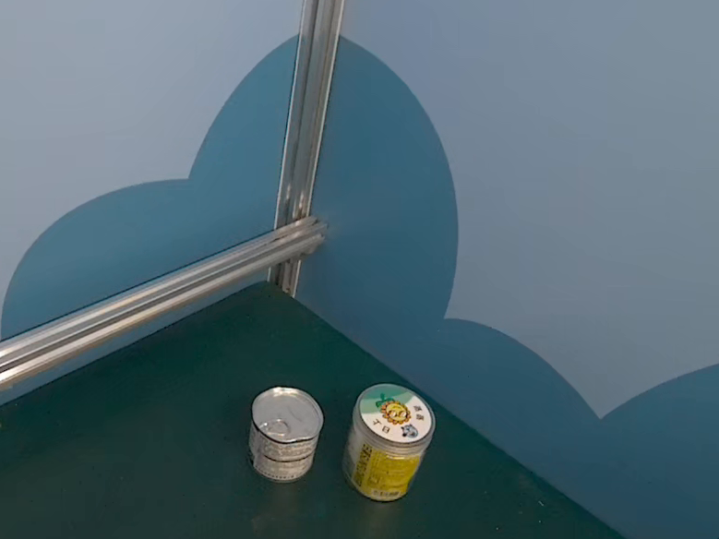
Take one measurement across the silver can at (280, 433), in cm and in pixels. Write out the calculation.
Actual span: about 6.8 cm
Opposite edges: (250, 431), (318, 437)
Apparent span = sqrt((318 - 250)^2 + (437 - 431)^2) = 68 px
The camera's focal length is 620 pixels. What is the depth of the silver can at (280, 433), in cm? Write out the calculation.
Distance from the camera = focal length * actual span / apparent span = 620 * 6.8 / 68 = 62.0 cm
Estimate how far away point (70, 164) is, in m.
0.598
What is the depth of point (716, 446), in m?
0.612
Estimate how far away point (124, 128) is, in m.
0.620
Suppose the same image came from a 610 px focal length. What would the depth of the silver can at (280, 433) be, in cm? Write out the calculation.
Distance from the camera = focal length * actual span / apparent span = 610 * 6.8 / 68 = 61.0 cm
